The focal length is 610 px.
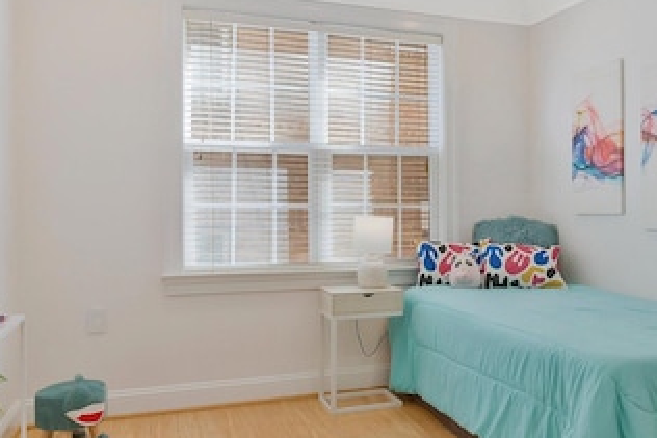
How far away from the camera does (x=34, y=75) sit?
10.8ft

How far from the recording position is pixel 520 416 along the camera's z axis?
2.31m

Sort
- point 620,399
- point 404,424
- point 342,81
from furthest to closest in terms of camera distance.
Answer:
point 342,81 → point 404,424 → point 620,399

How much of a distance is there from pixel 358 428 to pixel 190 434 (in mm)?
839

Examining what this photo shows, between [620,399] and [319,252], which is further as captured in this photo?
[319,252]

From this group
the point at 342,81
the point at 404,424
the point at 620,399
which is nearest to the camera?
the point at 620,399

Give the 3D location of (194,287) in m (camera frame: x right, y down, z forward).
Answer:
(-0.73, 0.38, 3.50)

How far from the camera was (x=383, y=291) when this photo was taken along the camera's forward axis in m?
3.43

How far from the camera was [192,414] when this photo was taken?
11.3 feet

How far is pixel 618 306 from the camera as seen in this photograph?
2.81 metres

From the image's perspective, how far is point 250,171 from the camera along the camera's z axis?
3.63m

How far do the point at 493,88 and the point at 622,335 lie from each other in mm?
2261

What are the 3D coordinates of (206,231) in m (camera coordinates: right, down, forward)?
(-0.67, 0.07, 3.56)

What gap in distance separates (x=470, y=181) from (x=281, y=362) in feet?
5.47

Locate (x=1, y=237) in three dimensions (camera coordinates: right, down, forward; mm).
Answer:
(-1468, 86, 2946)

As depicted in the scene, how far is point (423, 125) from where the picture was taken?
3953 mm

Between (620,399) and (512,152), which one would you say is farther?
(512,152)

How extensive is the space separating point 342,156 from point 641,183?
1731 millimetres

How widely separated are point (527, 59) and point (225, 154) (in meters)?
2.16

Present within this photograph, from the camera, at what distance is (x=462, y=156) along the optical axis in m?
3.96

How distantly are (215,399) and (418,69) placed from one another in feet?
7.81

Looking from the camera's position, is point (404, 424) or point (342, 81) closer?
point (404, 424)

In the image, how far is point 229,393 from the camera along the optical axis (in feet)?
11.7
